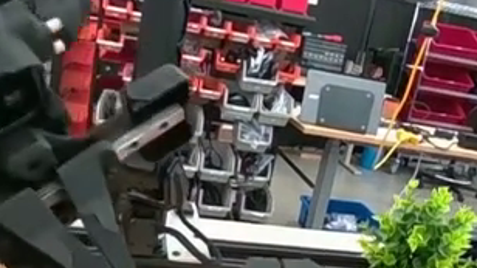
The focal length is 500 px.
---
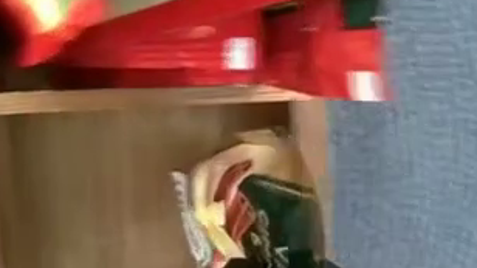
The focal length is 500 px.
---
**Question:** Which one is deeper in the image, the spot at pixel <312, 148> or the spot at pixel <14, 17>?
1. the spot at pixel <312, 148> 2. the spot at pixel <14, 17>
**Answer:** 1.

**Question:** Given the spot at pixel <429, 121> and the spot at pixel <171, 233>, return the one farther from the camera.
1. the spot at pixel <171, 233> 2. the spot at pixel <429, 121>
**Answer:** 2.

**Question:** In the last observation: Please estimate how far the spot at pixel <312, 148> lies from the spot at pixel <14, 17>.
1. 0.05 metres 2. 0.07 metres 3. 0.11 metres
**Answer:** 2.

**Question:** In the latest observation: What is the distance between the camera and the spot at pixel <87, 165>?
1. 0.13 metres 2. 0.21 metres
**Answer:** 1.

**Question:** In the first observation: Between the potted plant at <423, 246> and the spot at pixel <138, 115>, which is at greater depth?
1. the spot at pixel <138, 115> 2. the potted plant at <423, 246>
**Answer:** 2.

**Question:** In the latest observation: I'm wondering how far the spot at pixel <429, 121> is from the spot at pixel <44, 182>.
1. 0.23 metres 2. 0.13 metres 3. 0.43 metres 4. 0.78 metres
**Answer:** 2.

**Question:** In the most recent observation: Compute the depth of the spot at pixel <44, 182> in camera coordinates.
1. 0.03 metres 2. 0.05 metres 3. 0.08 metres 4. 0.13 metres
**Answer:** 4.

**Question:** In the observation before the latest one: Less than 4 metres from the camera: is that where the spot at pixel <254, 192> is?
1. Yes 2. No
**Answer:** 1.

